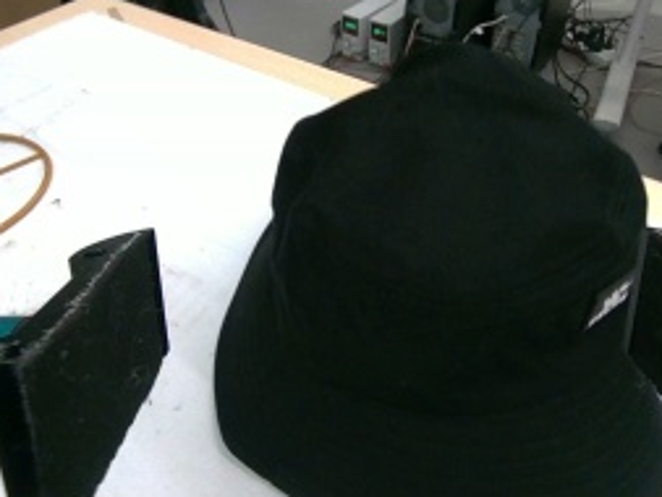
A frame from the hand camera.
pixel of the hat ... [461, 294]
